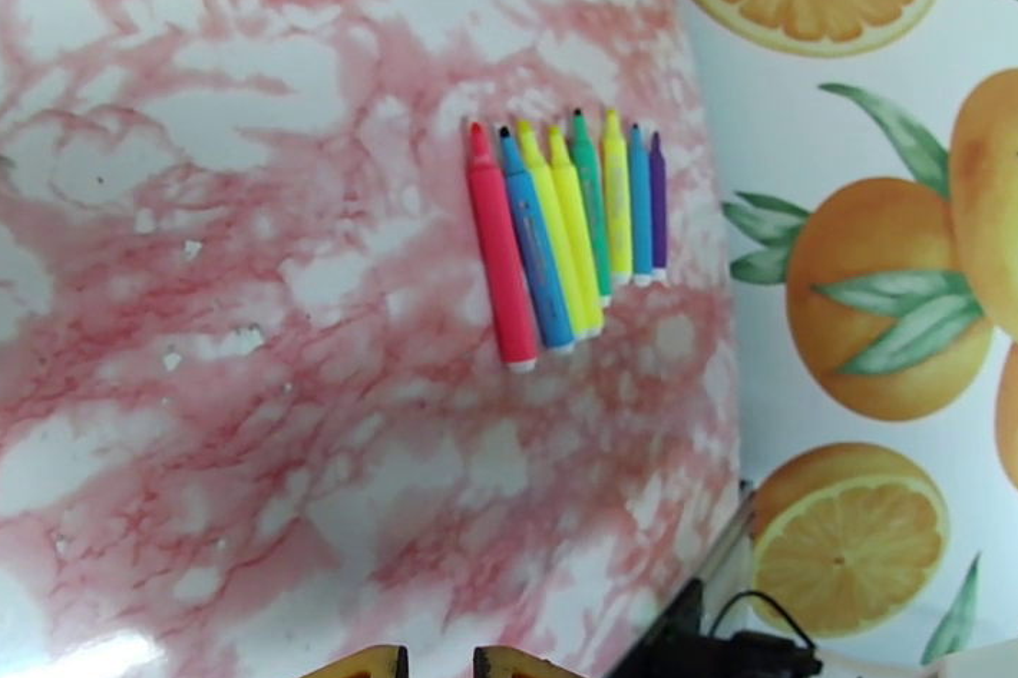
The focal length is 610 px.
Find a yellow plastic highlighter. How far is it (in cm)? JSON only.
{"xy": [615, 177], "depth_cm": 36.9}
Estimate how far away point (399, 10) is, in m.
0.248
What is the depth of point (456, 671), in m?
0.280
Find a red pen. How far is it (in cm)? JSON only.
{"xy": [488, 191], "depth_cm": 27.8}
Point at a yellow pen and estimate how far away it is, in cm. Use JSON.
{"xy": [564, 169], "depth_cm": 32.4}
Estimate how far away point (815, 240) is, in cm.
55.7
